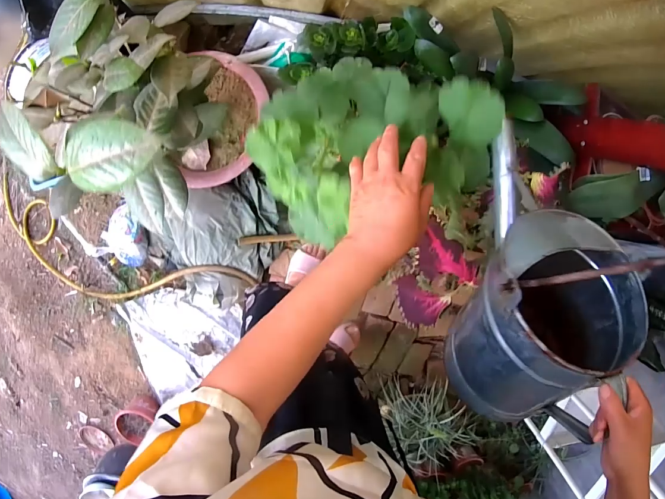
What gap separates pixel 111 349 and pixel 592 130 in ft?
5.798

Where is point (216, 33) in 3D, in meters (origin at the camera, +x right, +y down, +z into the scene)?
(-0.376, -0.745, 1.040)

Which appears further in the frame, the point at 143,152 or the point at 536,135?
the point at 536,135

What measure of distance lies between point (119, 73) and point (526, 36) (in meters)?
0.853

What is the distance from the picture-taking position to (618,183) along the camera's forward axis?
0.525m

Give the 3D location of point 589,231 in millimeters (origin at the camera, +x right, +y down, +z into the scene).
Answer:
(321, -31, 374)

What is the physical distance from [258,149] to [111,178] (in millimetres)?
274

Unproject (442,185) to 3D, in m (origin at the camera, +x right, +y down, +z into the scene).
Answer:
(0.151, -0.089, 0.483)

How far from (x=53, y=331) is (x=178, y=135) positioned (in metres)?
1.367

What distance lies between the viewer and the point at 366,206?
1.247 feet

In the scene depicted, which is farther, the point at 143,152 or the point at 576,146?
the point at 576,146

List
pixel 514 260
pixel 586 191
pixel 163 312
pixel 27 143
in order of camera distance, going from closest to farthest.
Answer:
pixel 27 143
pixel 514 260
pixel 586 191
pixel 163 312

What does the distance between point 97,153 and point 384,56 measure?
2.454 ft

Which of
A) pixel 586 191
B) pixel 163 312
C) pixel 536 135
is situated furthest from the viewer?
pixel 163 312

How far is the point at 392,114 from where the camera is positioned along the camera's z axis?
46.7 cm

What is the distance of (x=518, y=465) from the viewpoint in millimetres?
1684

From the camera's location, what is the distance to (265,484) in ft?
0.701

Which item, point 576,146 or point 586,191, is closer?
point 586,191

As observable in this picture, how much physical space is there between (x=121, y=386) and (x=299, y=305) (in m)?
1.422

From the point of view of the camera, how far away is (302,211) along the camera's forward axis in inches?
20.66

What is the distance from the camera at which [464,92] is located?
1.283 ft

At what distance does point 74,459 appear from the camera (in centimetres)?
137.8

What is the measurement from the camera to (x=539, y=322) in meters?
0.506
